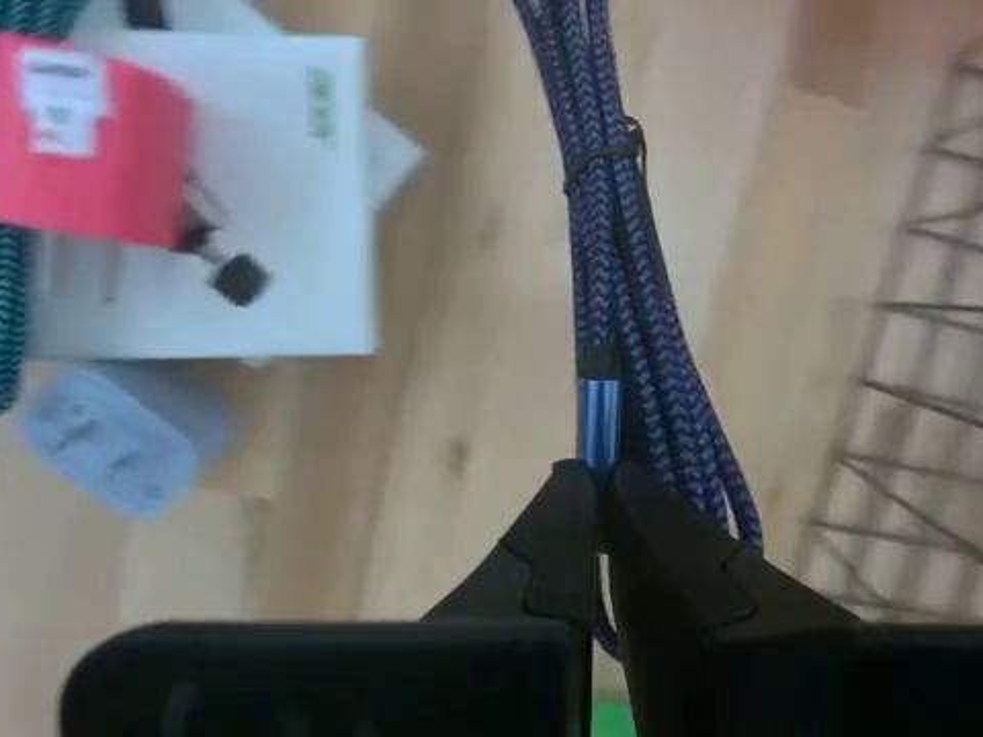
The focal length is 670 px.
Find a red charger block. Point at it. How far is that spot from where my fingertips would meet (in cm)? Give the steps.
Where the fingertips would meet: pixel (601, 486), depth: about 10.9 cm
Red charger block: pixel (89, 119), depth: about 13.8 cm
Forward = object depth - fingertip depth = 13.8 - 10.9 = 2.9 cm
Right of the fingertips: about -10.4 cm
Down from the fingertips: about -7.1 cm
Straight-line distance = sqrt(forward^2 + right^2 + down^2) = sqrt(2.9^2 + (-10.4)^2 + (-7.1)^2) = 12.9 cm
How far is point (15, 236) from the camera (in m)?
0.160
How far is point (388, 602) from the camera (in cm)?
23.7
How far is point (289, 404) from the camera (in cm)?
22.0
